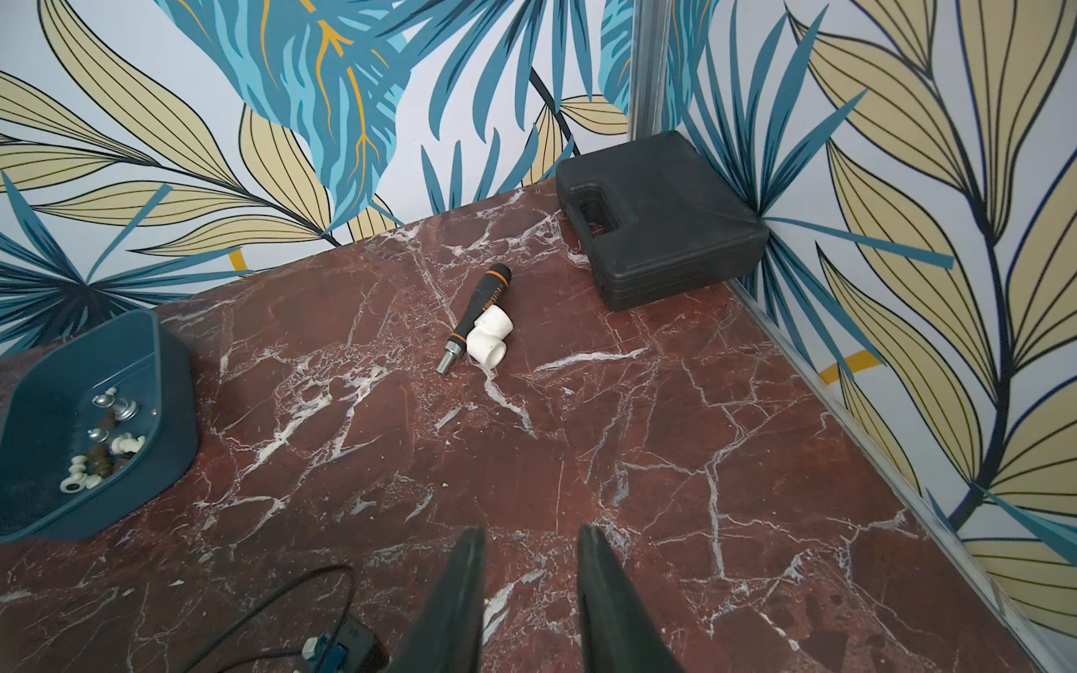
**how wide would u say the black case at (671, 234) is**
18.7 centimetres or so.

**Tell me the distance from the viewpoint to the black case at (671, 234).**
It's about 43.0 centimetres away.

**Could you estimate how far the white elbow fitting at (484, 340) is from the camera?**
It's about 42.8 centimetres away.

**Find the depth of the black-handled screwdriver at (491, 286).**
Somewhere near 47.3 centimetres.

